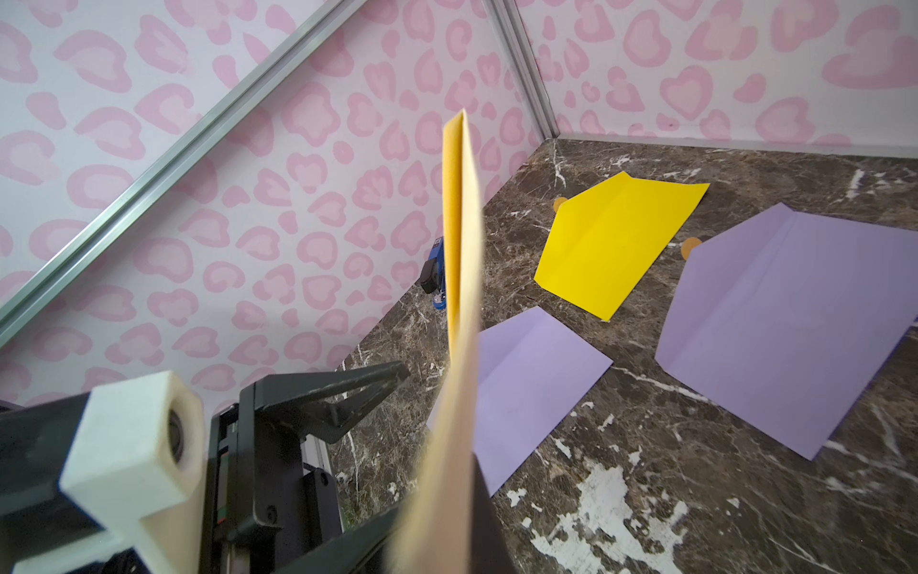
**Give me the depth of the yellow envelope at (617, 224).
A. 461 mm B. 877 mm C. 1667 mm**
A

**Actual length of the yellow envelope at (617, 224), please.
A. 556 mm B. 211 mm C. 343 mm D. 130 mm**
B

**Could a parallel gripper set to 76 mm close around the yellow envelope at (617, 224)?
A. No B. Yes**
A

**Let me check the distance from the purple envelope at (795, 305) to the yellow envelope at (617, 224).
A. 210 mm B. 109 mm**
A

**Give me the depth of the purple envelope at (795, 305).
A. 145 mm B. 298 mm**
B

